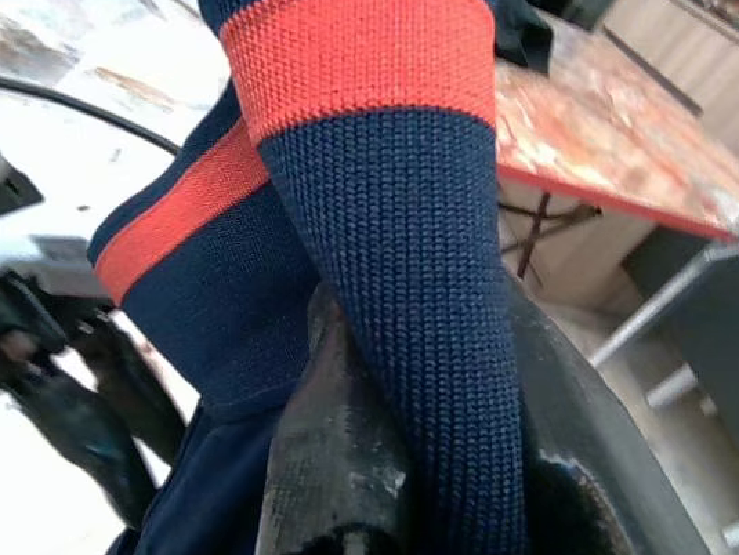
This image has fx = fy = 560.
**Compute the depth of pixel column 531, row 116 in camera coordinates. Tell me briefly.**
Somewhere near 73.9 cm.

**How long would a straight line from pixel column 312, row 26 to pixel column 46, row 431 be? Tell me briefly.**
They're about 22.7 cm apart.

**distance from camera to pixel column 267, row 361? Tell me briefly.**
The depth is 11.7 cm.

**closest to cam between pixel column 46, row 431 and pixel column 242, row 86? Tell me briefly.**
Pixel column 242, row 86, I think.

